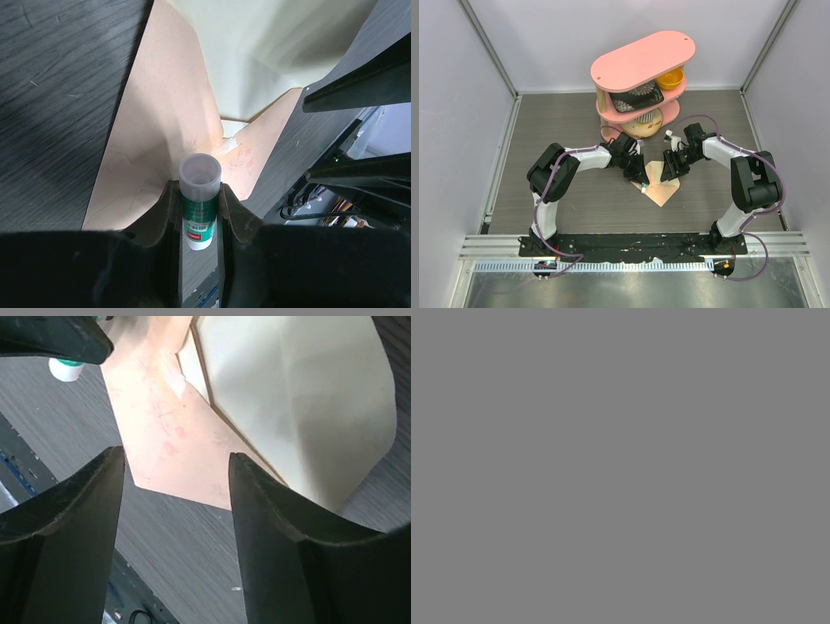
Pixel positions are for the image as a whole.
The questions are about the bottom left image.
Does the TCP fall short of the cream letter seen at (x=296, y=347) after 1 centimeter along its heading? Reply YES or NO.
YES

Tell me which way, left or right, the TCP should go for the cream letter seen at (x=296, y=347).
Right

